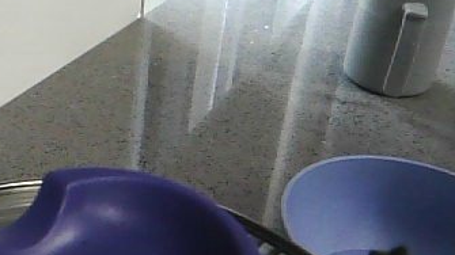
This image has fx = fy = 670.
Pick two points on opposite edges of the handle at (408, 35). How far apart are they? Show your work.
Real size ≈ 9.2 cm
Edges: (394, 95), (417, 3)
Size in pixels = √((417 - 394)² + (95 - 3)²) = 95 px
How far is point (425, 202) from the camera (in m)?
0.419
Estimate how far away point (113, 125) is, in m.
0.544
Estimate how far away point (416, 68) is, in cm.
62.2
